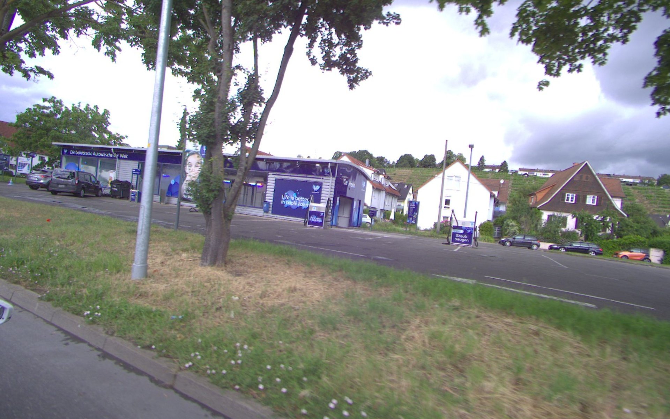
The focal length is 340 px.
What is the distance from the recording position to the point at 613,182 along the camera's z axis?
46.3m

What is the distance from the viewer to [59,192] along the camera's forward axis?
23733 millimetres

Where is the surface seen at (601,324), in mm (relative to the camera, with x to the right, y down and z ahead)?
(3246, 1246, 4225)

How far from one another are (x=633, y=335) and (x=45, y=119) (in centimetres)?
5143

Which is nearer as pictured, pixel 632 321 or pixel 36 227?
pixel 632 321

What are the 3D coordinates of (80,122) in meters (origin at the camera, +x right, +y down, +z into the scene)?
(-32.54, -11.76, 43.81)

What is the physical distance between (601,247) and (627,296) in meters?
37.7

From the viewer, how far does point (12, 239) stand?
6555mm

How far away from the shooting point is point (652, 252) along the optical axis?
36812mm

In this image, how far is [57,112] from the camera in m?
39.8

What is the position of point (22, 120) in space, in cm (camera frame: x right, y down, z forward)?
(-3513, -1062, 3851)

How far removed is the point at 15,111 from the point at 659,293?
191ft

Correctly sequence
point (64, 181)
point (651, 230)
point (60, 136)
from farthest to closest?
1. point (651, 230)
2. point (60, 136)
3. point (64, 181)

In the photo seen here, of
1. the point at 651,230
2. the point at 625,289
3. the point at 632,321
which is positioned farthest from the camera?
the point at 651,230

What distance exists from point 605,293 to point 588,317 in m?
4.49

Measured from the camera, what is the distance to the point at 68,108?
44.6m

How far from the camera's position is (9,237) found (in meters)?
6.74

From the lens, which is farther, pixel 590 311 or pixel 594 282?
pixel 594 282

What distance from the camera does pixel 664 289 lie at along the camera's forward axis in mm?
9864

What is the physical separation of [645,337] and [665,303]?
4.89 meters

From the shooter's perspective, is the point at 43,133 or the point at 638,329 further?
the point at 43,133

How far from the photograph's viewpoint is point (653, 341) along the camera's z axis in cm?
388

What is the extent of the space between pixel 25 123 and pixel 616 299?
54105 mm
